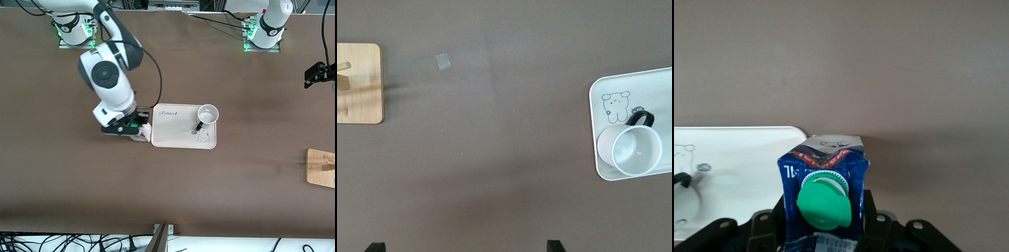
Prompt: Length of the straight line joining the cup at pixel <634, 150> and the spot at <655, 102>? I need it in millimeters.
Response: about 108 millimetres

Prompt: Between the spot at <651, 149> and the spot at <404, 194>, how far is it? I need it in millimeters.
Response: about 518 millimetres

Prompt: Looking at this photo, what's the depth of the spot at <595, 32>? I need it in millimeters.
Response: about 575 millimetres

Prompt: What's the depth to the spot at <651, 149>? I need it in millimeters.
Response: about 560 millimetres

Prompt: At what distance from the camera does the cup at pixel <634, 150> appear? I need it in millimeters.
Response: about 598 millimetres

Prompt: Give me the depth of the spot at <404, 194>. I need it in millimeters.
Response: about 564 millimetres

Prompt: Judge whether the spot at <430, 95> lies more than 300 millimetres away from the camera. True or false?
Response: true

